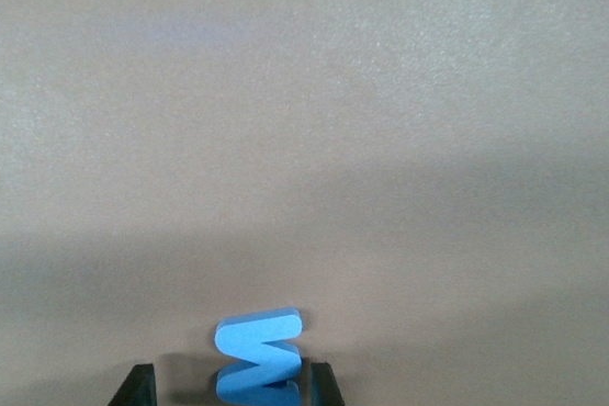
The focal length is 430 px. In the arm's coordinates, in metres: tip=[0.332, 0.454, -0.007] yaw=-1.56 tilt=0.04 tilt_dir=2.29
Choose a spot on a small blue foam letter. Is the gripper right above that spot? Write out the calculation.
Small blue foam letter: pixel (256, 382)
Going straight down, the gripper lands at: (232, 380)
Offset right in the image ≈ 0.009 m
Offset up in the image ≈ 0.004 m
Image right, in the arm's axes = (cos(yaw), sin(yaw)) = (cos(-1.56), sin(-1.56)) = (0.011, -1.000)
Image up, in the arm's axes = (-sin(yaw), cos(yaw)) = (1.000, 0.011)
Move = offset right × image right + offset up × image up = 0.009 × (0.011, -1.000) + 0.004 × (1.000, 0.011) = (0.004, -0.009) m
Target = tip + move = (0.332, 0.454) + (0.004, -0.009) = (0.336, 0.445) m
Length of the move = √(0.004² + (-0.009)²) = 0.010 m
Lined up (within 0.02 m)? 0.010 < 0.02, so yes
